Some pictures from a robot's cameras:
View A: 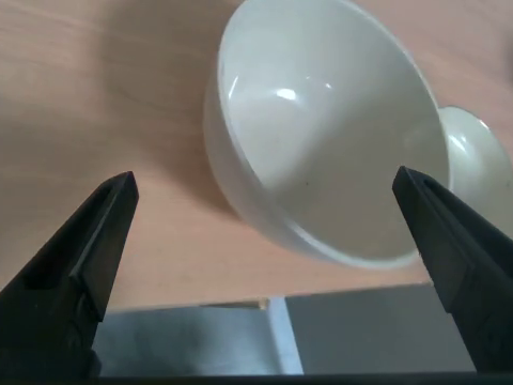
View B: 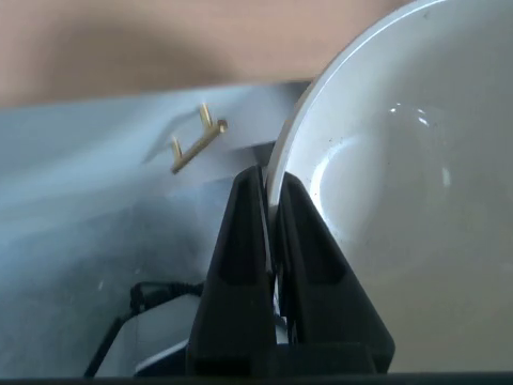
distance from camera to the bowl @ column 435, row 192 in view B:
16.2 centimeters
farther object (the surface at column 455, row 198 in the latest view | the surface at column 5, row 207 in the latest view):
the surface at column 5, row 207 in the latest view
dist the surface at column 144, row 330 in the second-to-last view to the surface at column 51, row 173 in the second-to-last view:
81.2 centimeters
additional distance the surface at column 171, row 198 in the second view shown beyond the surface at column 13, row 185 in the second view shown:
63.7 centimeters
